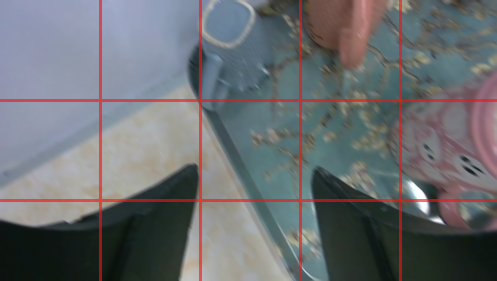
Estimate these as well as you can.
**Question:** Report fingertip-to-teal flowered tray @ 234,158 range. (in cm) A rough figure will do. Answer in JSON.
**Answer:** {"answer_cm": 12}

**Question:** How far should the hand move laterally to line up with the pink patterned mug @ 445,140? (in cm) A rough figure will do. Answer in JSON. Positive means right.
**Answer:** {"right_cm": 13}

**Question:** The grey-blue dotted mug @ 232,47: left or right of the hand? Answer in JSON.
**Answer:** {"answer": "left"}

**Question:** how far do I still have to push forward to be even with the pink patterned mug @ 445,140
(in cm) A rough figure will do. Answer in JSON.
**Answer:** {"answer_cm": 3}

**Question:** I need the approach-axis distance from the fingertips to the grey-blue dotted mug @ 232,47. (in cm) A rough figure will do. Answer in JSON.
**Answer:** {"answer_cm": 10}

